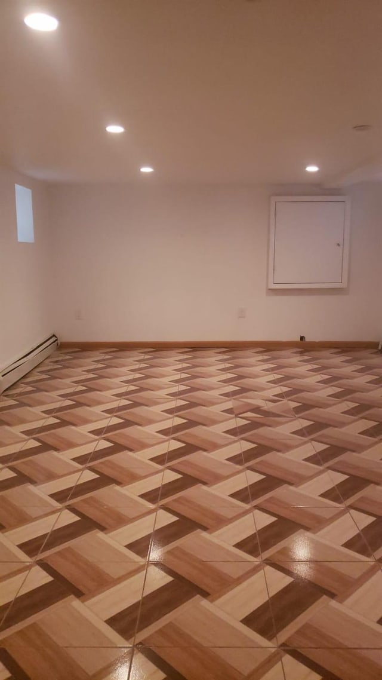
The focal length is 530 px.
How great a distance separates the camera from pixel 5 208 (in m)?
5.10

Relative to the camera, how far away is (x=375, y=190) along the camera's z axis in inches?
267

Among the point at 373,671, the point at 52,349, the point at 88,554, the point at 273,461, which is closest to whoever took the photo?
the point at 373,671

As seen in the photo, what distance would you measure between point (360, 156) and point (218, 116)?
1.91 meters

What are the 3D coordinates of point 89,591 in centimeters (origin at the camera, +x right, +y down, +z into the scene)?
(-40, 99, 210)

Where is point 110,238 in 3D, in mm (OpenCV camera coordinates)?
(-1029, -1304, 6836)

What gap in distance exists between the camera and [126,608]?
6.54ft

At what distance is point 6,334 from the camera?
5145 millimetres

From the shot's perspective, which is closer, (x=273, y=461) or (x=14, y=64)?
(x=14, y=64)

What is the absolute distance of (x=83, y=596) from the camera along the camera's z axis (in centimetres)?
207

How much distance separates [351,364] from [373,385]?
0.92 metres

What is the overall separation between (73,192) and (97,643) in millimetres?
5824

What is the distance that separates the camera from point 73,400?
4.64 meters

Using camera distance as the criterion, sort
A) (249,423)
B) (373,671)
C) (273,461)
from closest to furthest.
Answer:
(373,671), (273,461), (249,423)

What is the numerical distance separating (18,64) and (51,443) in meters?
2.30

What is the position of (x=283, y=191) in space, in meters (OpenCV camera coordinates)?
(1.17, -1.88, 6.78)

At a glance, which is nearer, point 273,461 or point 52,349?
point 273,461

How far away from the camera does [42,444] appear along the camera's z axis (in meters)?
3.61

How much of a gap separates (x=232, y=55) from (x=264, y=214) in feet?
15.2

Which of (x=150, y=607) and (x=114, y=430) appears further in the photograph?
(x=114, y=430)

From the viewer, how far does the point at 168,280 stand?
693 cm

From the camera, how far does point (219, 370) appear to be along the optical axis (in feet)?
19.0

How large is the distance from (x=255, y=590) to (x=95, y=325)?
527cm
